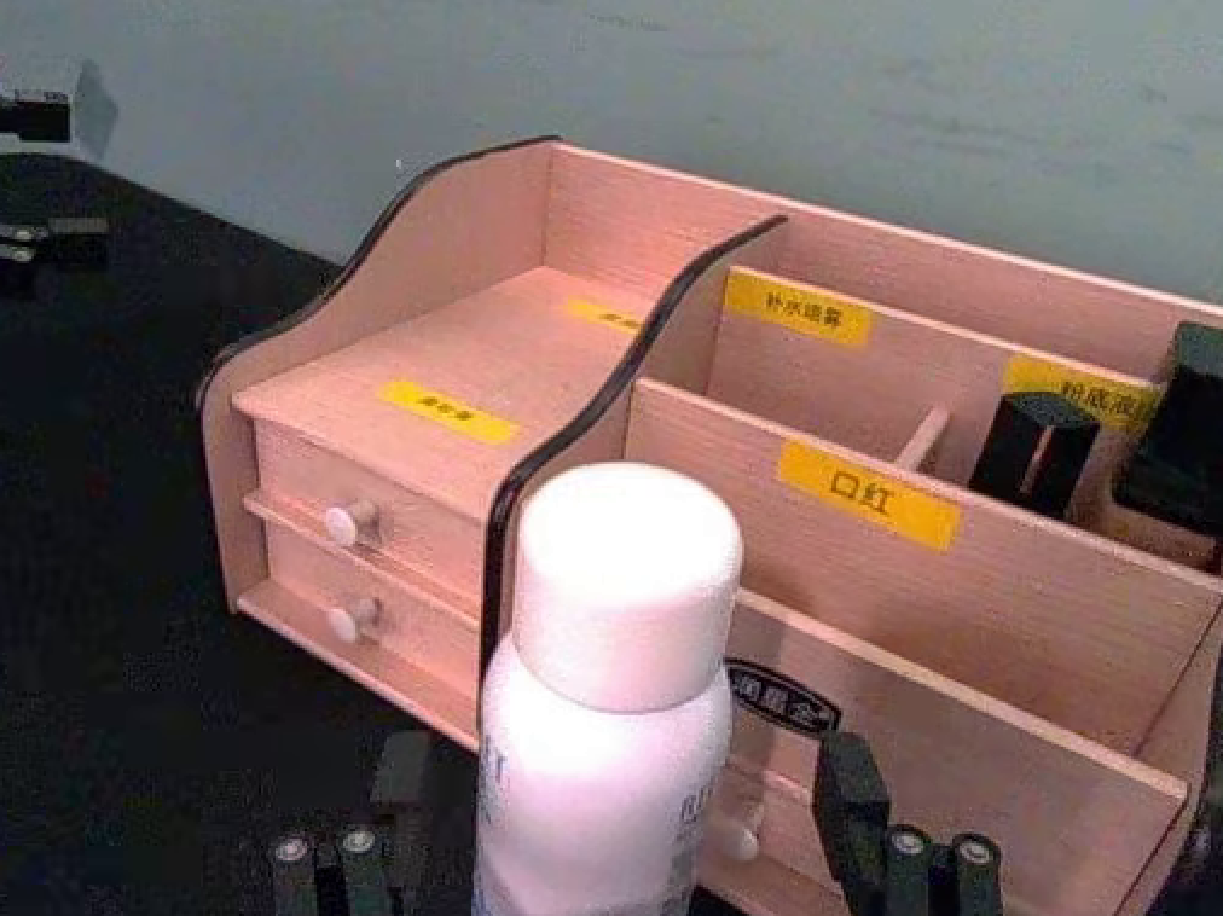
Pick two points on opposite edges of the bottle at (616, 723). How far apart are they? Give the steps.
Real span ~ 4.1 cm
Endpoints: (482, 715), (730, 730)
Apparent span = sqrt((730 - 482)**2 + (730 - 715)**2) = 248 px
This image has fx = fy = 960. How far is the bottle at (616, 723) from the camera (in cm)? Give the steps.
Depth = focal length * real span / apparent span = 960 * 4.1 / 248 = 15.9 cm
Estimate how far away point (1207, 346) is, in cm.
23.3
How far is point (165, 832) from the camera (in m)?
0.256
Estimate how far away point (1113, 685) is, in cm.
23.7
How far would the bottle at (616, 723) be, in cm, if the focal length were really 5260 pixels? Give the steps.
Depth = focal length * real span / apparent span = 5260 * 4.1 / 248 = 87.0 cm
